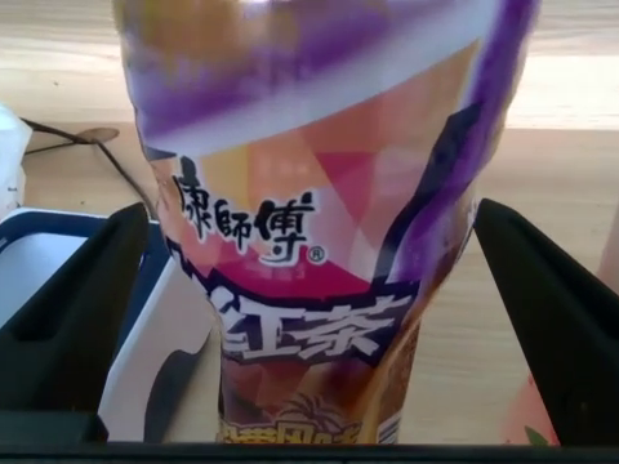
**Which sits closer to the camera, the point at (613,440) or the purple-capped bottle seen at (323,193), in this frame?
A. the point at (613,440)
B. the purple-capped bottle seen at (323,193)**
B

**Is the point at (267,254) or the point at (108,173) the nearer one?
A. the point at (108,173)
B. the point at (267,254)**
B

**From where this photo was taken, how far away is the point at (353,427)?
A. 0.024 m
B. 0.048 m
C. 0.094 m
D. 0.012 m**
C

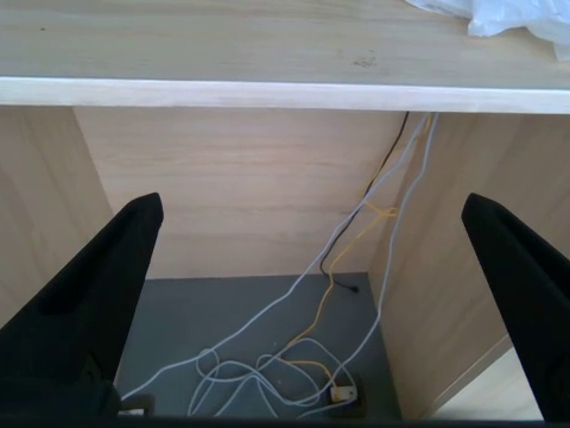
**Which sits closer to the camera, the shopping bag seen at (549,24) or the point at (194,302), in this frame?
A. the point at (194,302)
B. the shopping bag seen at (549,24)**
B

**Is the point at (23,190) or the point at (222,163) the nearer one?
A. the point at (222,163)
B. the point at (23,190)**
B

**From where this photo was taken, how far away is the point at (176,215)?
A. 1.018 m
B. 0.246 m
C. 0.501 m**
A

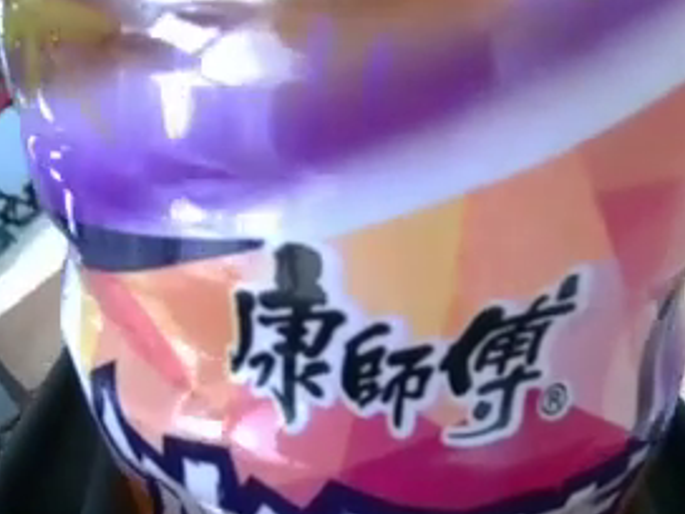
**From where this photo was taken, how far away is the bottle seen at (409,258)?
A. 0.017 m
B. 0.032 m
C. 0.060 m
D. 0.009 m**
C

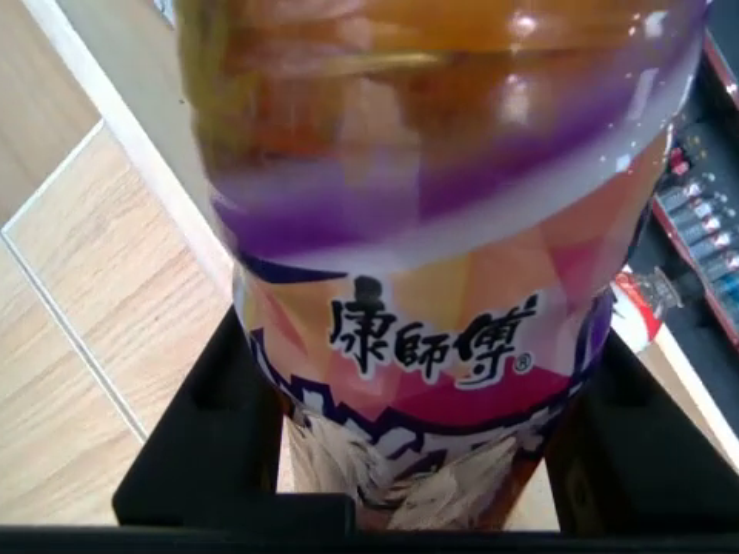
**From where this photo was taken, how far away is the tea bottle seen at (425,339)?
A. 0.065 m
B. 0.117 m
C. 0.212 m**
A

